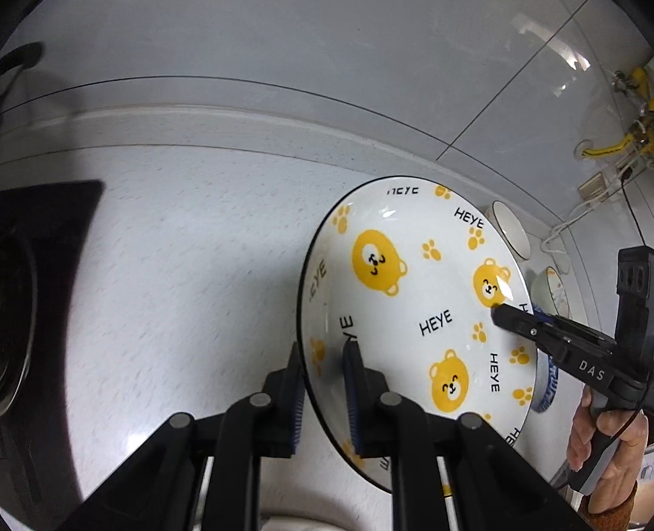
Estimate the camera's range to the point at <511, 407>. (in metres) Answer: Close to 0.144 m.
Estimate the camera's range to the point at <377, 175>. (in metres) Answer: Close to 0.317 m.
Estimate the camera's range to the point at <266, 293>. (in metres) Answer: Close to 0.197 m.
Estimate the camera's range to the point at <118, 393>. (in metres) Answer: Close to 0.120 m.
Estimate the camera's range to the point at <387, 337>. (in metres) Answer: Close to 0.153 m.
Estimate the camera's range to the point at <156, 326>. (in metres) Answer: Close to 0.152 m.
